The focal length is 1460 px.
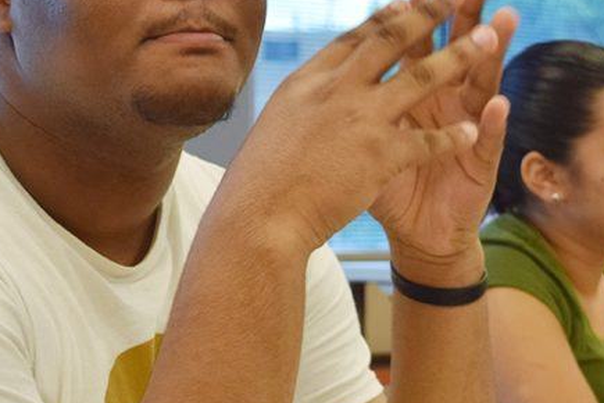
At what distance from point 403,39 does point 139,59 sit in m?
0.26

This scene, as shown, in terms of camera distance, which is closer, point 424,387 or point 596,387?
point 424,387

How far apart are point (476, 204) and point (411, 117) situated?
100 millimetres

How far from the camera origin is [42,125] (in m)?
1.28

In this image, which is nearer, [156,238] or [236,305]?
[236,305]

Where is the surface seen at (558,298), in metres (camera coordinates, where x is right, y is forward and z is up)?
(0.38, 2.17, -0.14)

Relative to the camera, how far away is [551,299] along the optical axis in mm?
2149

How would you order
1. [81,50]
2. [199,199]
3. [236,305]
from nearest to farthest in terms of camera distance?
[236,305] < [81,50] < [199,199]

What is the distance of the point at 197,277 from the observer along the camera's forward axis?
3.46ft

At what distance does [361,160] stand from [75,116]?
1.02 feet

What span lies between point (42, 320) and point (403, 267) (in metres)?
0.35

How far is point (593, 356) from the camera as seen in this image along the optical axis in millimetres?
2208

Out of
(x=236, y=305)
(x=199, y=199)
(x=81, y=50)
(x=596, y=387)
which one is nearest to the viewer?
(x=236, y=305)

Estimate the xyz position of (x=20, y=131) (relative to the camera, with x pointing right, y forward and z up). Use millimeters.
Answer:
(-250, 1293, 62)

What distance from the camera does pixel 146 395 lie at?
1.04 metres

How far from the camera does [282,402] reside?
1056 millimetres

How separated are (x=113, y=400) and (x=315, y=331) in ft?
0.99

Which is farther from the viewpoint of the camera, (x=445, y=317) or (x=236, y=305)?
(x=445, y=317)

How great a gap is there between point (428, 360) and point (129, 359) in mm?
282

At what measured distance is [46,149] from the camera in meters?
1.29

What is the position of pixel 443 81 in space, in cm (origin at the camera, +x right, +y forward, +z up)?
(10, 107, 9)

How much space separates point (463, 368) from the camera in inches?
53.6

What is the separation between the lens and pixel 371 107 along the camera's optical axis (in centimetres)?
107
